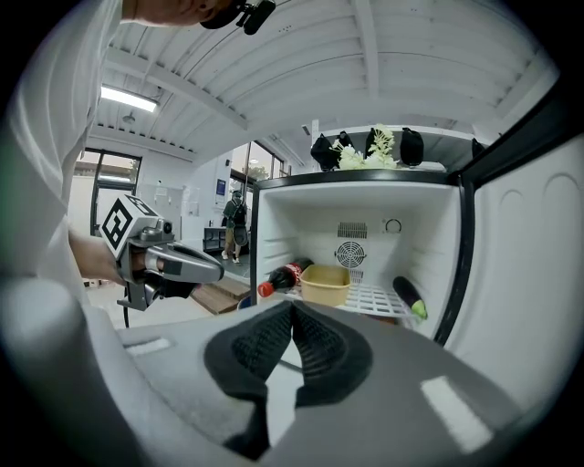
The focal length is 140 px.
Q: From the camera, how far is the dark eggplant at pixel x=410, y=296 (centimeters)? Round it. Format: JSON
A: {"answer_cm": 23}
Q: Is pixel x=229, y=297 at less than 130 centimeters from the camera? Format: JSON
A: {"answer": false}
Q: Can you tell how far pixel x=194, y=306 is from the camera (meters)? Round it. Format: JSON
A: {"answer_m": 1.57}
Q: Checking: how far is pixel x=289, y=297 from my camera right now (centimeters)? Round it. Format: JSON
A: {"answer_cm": 29}
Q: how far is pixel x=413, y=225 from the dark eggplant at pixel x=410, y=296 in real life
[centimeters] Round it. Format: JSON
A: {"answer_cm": 18}
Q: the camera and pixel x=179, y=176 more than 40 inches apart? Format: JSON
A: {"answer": true}
